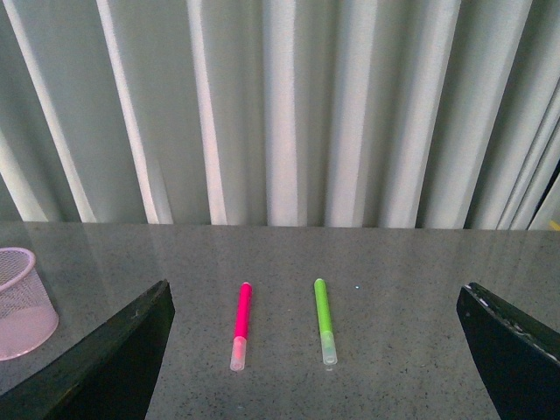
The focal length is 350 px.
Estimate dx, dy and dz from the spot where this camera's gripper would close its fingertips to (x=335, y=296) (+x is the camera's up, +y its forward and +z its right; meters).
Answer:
(-0.094, 0.395, 0.070)

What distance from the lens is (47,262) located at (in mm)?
571

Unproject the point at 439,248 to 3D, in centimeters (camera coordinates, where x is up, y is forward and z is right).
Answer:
(-5.9, 60.9, 27.9)

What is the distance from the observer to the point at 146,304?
85mm

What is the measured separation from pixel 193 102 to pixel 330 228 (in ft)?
1.096

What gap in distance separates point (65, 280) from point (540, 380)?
60.4 centimetres

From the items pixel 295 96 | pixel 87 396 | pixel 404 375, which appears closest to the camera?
pixel 87 396

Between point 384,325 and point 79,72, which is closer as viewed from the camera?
point 384,325

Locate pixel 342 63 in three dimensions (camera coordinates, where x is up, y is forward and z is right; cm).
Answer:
(23.3, 53.7, 9.6)

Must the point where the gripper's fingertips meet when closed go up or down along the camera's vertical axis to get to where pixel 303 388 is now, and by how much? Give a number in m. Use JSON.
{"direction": "down", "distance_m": 0.163}

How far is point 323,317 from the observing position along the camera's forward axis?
44.6cm

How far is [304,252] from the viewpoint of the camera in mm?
598

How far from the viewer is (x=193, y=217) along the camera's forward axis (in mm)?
704

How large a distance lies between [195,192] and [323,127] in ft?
0.899

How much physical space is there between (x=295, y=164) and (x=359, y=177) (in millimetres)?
115

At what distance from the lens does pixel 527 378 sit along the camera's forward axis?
7.4cm

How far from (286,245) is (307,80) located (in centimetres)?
27.7

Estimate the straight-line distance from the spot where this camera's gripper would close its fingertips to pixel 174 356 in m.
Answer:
0.364

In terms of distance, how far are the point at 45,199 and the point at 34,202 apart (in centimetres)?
2.0

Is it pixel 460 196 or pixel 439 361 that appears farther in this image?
pixel 460 196

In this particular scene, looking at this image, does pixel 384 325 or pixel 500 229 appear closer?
pixel 384 325

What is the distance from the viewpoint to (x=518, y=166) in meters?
0.581

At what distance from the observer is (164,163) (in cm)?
63.6

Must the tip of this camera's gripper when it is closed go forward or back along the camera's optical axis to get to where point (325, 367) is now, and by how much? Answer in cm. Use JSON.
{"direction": "forward", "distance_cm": 29.2}

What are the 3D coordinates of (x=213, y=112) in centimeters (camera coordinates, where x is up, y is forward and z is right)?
(16.3, 55.5, -10.6)

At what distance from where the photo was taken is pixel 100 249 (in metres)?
0.603

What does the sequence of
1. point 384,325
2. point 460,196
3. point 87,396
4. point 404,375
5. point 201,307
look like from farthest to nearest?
point 460,196 → point 201,307 → point 384,325 → point 404,375 → point 87,396
